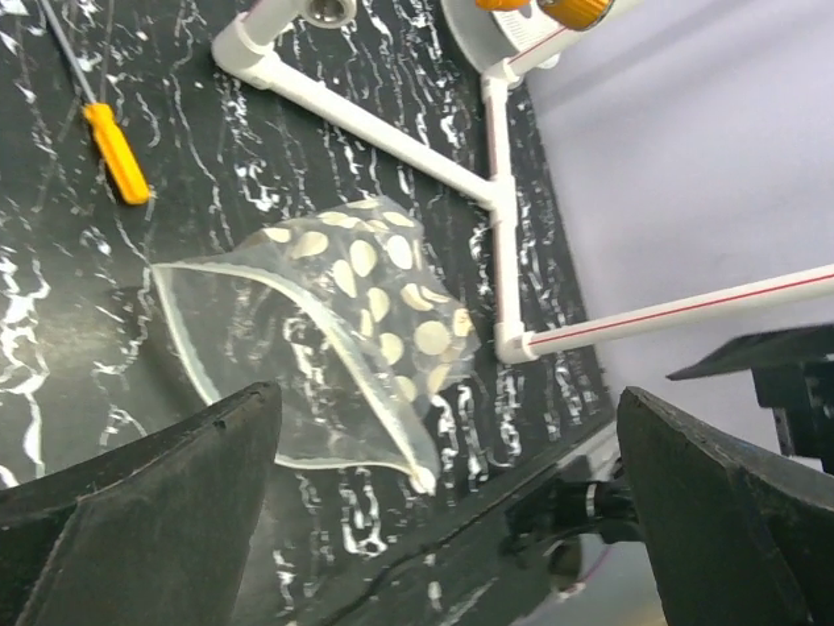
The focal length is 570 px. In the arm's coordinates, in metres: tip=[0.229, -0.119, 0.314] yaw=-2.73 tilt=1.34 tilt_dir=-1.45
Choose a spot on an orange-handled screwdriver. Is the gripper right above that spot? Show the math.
Orange-handled screwdriver: pixel (125, 171)
Going straight down, the gripper lands at: (57, 456)
Error right in the picture: about -0.002 m
Error up in the picture: about 0.186 m
Picture right, in the arm's axes = (cos(yaw), sin(yaw)) = (cos(-2.73), sin(-2.73)) = (-0.916, -0.400)
Picture up, in the arm's axes = (-sin(yaw), cos(yaw)) = (0.400, -0.916)
Move = error right * picture right + error up * picture up = -0.002 * (-0.916, -0.400) + 0.186 * (0.400, -0.916) = (0.076, -0.170) m
New position = tip + move = (0.229, -0.119) + (0.076, -0.170) = (0.305, -0.289) m
Length of the move = sqrt(0.076^2 + (-0.170)^2) = 0.186 m
Lined up (within 0.02 m)? 0.186 >= 0.02, so no
